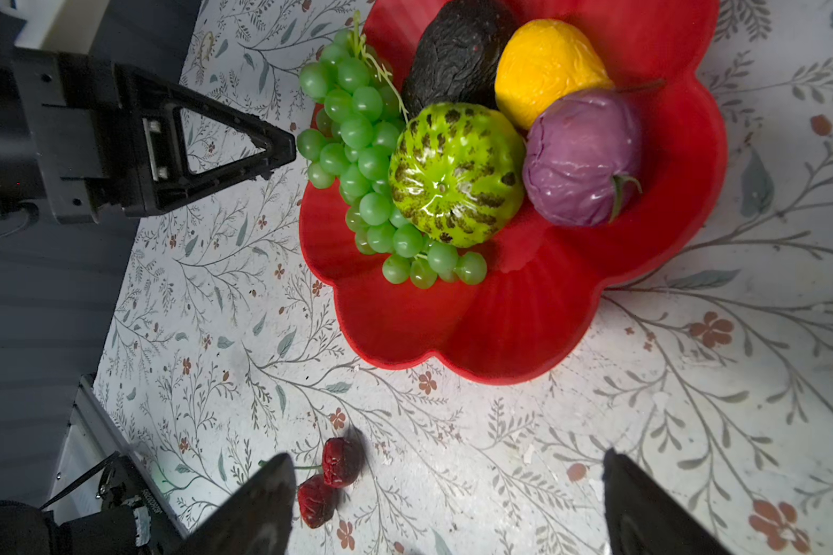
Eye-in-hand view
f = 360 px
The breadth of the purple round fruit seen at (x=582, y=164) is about 46 millimeters.
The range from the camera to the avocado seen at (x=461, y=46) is 198 millimeters.
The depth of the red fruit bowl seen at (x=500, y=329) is 193 millimeters.
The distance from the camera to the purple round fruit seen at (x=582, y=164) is 147 millimeters.
